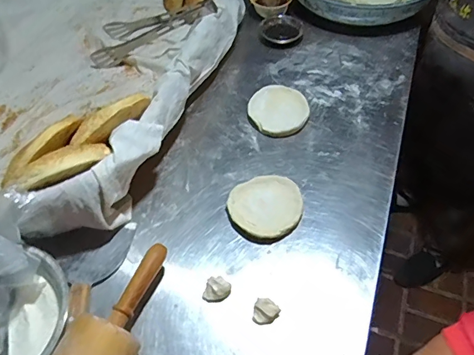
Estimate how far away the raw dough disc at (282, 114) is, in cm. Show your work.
Edges: (246, 111), (309, 111)
Actual span ≈ 11.3 cm
Span in pixels = 309 - 246 = 63 px
Focal length ≈ 420 px
Depth = focal length × actual span / span in pixels = 420 × 11.3 / 63 = 75.3 cm
